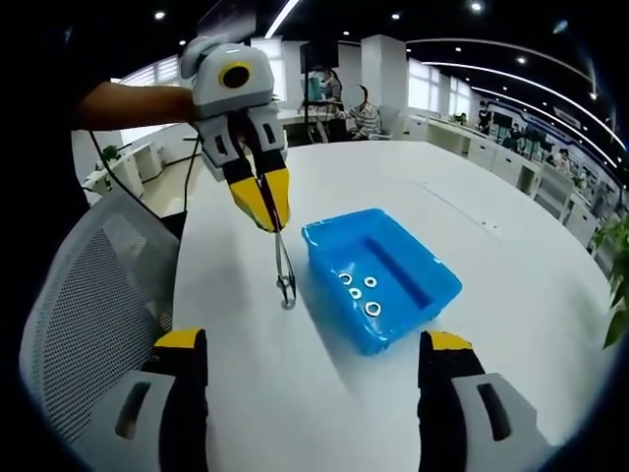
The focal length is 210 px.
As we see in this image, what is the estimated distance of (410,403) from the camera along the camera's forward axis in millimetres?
132

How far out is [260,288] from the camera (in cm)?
24.9

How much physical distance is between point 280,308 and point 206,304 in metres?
0.096

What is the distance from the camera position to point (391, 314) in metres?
0.213

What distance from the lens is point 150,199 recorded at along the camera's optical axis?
223.5 centimetres

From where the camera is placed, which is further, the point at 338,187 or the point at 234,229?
the point at 338,187

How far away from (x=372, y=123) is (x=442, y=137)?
60.69 inches

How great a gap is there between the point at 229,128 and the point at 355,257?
225mm

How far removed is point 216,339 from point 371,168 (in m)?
0.572

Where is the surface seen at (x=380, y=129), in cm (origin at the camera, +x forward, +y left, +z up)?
(201.3, -72.4, 124.4)

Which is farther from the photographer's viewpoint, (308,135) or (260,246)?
(308,135)

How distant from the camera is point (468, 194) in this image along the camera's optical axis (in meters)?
0.471

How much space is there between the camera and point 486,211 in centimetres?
39.9

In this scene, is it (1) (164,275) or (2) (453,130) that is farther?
(2) (453,130)

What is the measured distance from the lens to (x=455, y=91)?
3683mm

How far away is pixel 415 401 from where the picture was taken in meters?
0.133

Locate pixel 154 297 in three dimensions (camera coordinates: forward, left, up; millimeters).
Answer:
(220, 228, -81)
